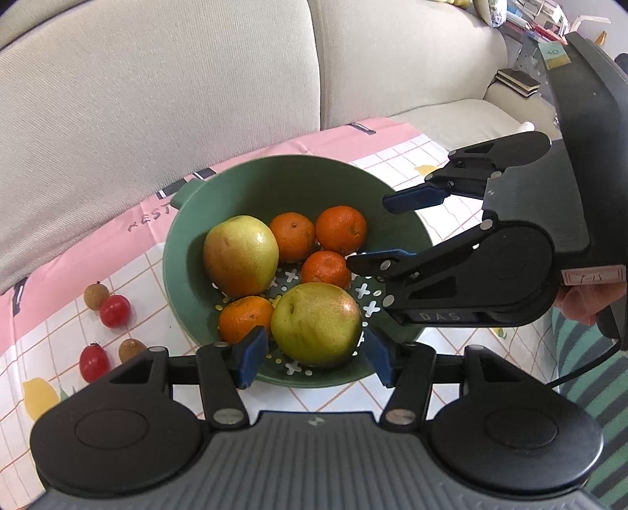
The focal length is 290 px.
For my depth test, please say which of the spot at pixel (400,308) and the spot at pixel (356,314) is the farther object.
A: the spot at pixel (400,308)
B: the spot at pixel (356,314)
B
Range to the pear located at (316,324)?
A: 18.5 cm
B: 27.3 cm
A
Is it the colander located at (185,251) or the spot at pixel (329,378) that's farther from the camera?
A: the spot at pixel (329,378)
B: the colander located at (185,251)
B
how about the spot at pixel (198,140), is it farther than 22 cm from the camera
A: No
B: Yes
B
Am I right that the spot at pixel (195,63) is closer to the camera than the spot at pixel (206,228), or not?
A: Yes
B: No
B
